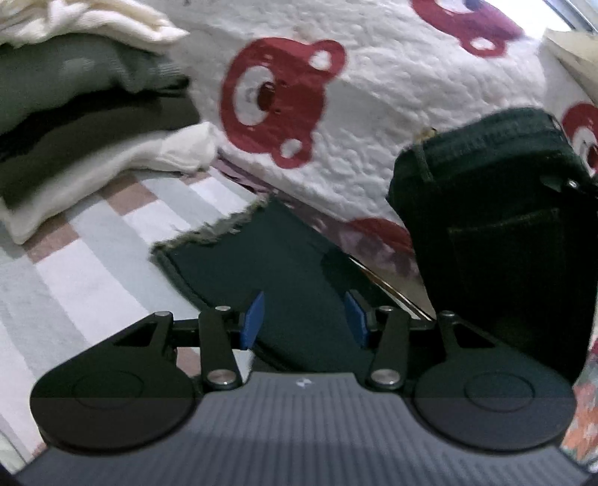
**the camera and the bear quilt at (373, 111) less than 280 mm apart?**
no

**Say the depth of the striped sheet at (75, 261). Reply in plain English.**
Around 210 mm.

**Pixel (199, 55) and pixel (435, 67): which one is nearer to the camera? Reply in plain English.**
Pixel (435, 67), I think.

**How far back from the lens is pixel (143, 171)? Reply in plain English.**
Close to 361 mm.

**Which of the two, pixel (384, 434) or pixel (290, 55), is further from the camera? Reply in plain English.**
That would be pixel (290, 55).

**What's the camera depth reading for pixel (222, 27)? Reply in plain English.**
About 400 mm.

